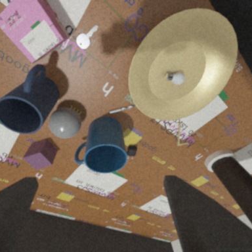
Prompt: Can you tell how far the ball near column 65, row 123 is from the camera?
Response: Seen from the camera, the ball near column 65, row 123 lies at a depth of 0.257 metres.

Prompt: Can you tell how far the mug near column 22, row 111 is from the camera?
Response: Seen from the camera, the mug near column 22, row 111 lies at a depth of 0.239 metres.

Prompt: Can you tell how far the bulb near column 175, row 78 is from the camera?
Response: Seen from the camera, the bulb near column 175, row 78 lies at a depth of 0.276 metres.

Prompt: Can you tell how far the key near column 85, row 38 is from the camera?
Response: Seen from the camera, the key near column 85, row 38 lies at a depth of 0.232 metres.

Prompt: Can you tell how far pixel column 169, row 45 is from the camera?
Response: Seen from the camera, pixel column 169, row 45 lies at a depth of 0.258 metres.

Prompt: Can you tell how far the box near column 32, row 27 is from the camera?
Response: Seen from the camera, the box near column 32, row 27 lies at a depth of 0.176 metres.

